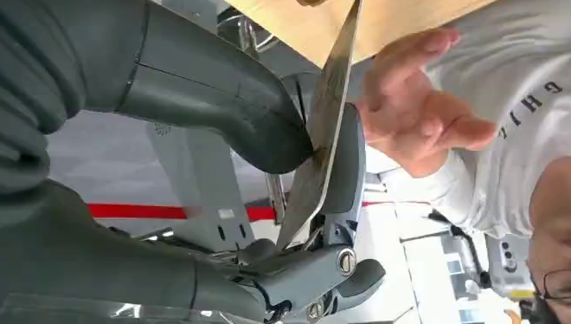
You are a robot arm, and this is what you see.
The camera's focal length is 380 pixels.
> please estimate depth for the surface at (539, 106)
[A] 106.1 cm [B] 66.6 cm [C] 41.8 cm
B
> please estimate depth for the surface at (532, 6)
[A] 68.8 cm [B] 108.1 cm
A
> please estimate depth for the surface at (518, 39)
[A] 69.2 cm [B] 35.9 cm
A
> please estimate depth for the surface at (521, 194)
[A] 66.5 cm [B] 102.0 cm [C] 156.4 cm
A
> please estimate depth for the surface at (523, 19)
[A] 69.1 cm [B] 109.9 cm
A
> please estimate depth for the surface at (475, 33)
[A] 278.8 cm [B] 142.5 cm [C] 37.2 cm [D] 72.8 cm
D
